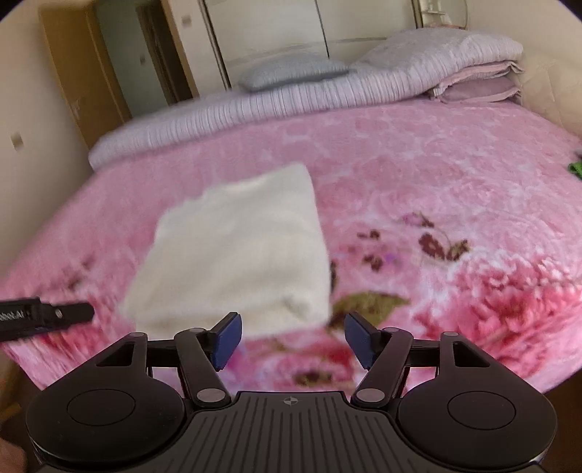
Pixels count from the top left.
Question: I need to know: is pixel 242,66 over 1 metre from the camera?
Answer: yes

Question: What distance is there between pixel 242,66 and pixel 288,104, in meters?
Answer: 1.417 metres

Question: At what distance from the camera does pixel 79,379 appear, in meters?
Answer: 0.050 metres

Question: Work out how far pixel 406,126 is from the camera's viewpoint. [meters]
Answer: 0.590 metres

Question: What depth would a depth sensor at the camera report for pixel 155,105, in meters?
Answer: 2.210 metres

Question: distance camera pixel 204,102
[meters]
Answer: 1.021 metres

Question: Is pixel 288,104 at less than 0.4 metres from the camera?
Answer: no

